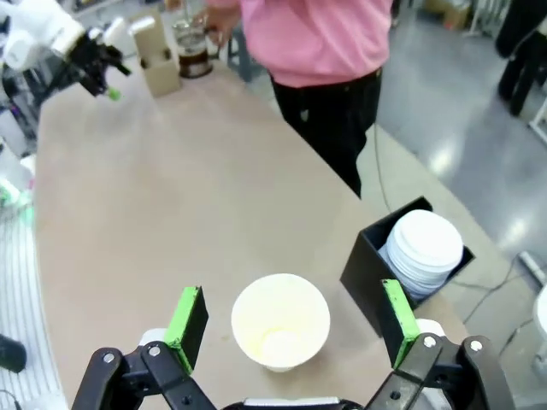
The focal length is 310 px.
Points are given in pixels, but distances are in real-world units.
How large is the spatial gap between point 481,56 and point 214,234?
3.968 meters

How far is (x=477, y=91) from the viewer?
2332 millimetres

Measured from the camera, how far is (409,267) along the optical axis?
1.063ft

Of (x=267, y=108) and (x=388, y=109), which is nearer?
(x=267, y=108)

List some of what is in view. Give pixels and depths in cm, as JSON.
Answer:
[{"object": "beige counter", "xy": [155, 196], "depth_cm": 56.1}, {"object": "black open box", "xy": [363, 275], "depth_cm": 37.9}, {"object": "tall white tapered paper cup", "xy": [281, 331], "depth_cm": 41.4}]

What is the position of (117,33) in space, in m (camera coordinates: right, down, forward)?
(-0.325, -0.370, 0.512)

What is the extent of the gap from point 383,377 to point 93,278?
485mm

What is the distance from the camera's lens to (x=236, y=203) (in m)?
0.547

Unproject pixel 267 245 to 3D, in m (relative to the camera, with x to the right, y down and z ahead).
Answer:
(-0.010, 0.054, 0.498)

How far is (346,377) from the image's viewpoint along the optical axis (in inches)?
14.76

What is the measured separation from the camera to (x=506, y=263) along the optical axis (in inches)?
53.30

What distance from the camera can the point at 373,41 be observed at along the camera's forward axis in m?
0.571

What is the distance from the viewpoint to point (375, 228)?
0.355 metres

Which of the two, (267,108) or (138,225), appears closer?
(138,225)

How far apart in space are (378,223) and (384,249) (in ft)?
0.137

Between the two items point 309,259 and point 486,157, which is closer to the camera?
point 309,259

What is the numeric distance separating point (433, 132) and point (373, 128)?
476 mm

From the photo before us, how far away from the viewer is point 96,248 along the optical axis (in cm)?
49.8
